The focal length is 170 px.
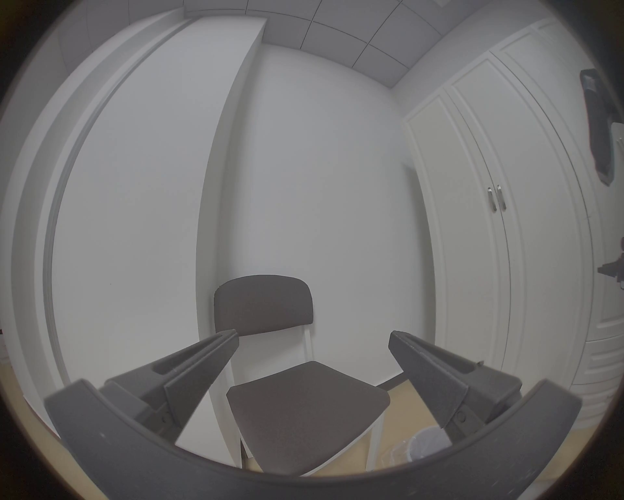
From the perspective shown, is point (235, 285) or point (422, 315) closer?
point (235, 285)

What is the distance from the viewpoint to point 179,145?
1.206ft

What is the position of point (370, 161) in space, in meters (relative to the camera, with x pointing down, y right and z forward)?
(-0.598, 0.396, 1.011)

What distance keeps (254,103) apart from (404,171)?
45.58 inches

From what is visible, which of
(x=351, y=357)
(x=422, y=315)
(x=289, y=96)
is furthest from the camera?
(x=422, y=315)

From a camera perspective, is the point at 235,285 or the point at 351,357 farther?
the point at 351,357

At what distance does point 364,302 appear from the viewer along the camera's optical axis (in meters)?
0.84

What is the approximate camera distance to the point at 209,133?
40.6 centimetres

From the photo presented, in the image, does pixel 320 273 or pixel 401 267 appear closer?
pixel 320 273

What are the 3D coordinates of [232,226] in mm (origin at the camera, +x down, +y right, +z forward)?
(-101, -334, 662)

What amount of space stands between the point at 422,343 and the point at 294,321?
611mm

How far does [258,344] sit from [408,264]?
980 mm

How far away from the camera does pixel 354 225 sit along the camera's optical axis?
884 mm

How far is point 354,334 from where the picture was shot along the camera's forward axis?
2.627 feet

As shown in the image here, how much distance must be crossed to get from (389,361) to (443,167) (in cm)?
116.3

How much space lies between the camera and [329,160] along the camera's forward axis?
88.7 cm

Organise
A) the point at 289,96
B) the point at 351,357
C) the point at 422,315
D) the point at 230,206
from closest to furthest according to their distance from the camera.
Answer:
the point at 230,206 < the point at 351,357 < the point at 289,96 < the point at 422,315

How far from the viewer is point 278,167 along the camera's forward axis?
770 mm

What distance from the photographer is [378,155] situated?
3.453 ft

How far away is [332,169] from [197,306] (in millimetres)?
890

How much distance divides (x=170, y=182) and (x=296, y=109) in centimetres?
91.4

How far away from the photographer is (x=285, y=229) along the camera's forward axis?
2.440 ft

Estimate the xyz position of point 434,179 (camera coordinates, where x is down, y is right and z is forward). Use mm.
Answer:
(-396, 678, 762)
